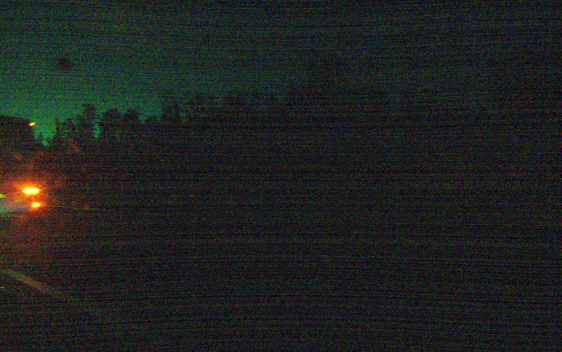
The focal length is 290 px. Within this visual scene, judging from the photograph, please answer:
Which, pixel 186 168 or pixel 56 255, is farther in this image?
pixel 186 168

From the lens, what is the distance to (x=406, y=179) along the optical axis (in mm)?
19212

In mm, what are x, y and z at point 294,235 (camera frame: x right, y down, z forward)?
(404, 1536, 8587)

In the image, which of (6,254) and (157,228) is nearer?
(6,254)

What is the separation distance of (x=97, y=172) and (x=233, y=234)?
257 feet

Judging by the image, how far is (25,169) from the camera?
10310 millimetres

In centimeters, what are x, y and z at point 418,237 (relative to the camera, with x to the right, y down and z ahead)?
(394, 155, 826)

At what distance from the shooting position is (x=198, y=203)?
1890cm

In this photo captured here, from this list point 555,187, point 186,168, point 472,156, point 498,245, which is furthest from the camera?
point 186,168

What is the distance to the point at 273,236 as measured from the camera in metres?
8.39

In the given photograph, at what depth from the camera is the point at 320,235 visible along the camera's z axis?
8505 mm

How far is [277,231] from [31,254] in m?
6.05

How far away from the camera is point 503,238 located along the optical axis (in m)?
8.13

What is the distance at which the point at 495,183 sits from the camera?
19.7 metres

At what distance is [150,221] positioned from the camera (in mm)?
11736

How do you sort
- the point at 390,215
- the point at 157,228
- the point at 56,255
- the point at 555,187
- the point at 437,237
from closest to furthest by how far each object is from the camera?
the point at 56,255, the point at 437,237, the point at 157,228, the point at 390,215, the point at 555,187

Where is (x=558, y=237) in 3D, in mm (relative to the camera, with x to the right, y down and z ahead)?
(8102, 1578, 8390)

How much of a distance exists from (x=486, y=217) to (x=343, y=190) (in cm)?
1106

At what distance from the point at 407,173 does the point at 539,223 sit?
397 inches

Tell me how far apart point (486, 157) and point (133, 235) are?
39.9 meters

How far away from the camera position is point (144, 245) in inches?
282

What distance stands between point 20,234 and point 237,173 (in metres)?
52.7
